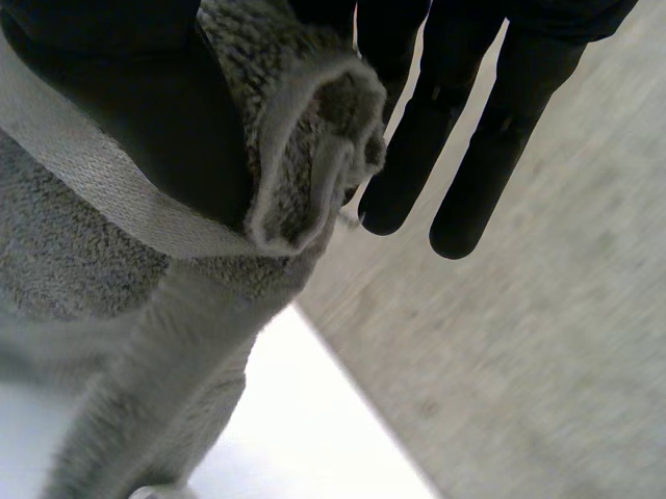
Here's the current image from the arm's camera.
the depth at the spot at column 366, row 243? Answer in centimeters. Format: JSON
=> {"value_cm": 68.7}
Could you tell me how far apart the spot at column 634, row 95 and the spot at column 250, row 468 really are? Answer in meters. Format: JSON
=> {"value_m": 0.629}
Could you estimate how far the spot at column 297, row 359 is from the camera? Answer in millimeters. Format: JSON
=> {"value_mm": 597}
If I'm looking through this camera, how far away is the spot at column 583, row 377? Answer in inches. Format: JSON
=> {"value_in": 19.8}
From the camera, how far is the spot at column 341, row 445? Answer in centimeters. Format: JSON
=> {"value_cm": 51.0}
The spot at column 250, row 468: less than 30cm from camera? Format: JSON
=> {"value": false}
